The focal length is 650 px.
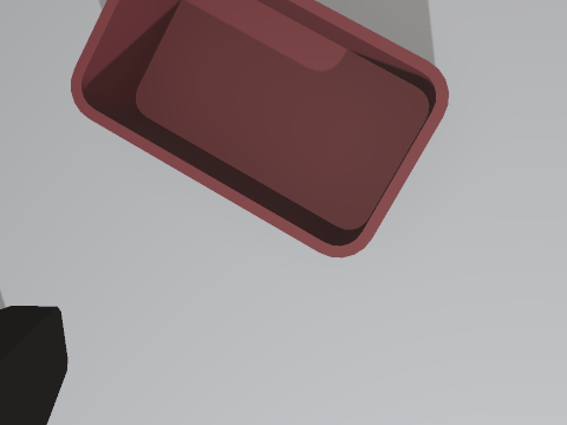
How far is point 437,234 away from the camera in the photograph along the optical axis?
0.381m

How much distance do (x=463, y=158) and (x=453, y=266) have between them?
0.063 m

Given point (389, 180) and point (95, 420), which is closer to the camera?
point (389, 180)

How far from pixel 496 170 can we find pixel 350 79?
0.100m

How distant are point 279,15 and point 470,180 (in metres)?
0.148

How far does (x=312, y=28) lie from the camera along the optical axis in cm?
37.3

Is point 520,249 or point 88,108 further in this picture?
point 520,249

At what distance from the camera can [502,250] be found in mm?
376

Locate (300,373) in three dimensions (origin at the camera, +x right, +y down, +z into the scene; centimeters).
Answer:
(1.1, 10.0, 40.3)

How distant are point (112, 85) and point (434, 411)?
0.886 feet

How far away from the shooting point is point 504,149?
371 mm

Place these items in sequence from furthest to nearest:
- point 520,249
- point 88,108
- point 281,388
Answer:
1. point 281,388
2. point 520,249
3. point 88,108

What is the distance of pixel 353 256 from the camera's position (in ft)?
1.283

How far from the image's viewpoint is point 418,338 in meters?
0.389

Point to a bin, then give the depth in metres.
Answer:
(266, 108), 0.390 metres

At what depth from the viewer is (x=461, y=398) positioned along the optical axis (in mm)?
387

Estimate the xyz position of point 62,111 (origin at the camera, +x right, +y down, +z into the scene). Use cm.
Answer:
(-14.2, -6.5, 41.6)

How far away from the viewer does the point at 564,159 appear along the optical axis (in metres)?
0.365
